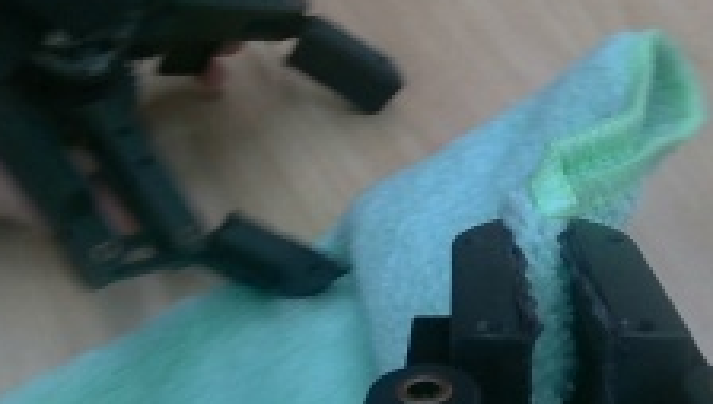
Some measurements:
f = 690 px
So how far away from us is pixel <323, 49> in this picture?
25.8 cm
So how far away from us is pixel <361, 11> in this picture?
31.3 cm
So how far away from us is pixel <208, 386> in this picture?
21.6 cm
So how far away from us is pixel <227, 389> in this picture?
21.4 cm
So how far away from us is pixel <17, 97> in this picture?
20.0 cm
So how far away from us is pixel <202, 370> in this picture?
21.9 cm
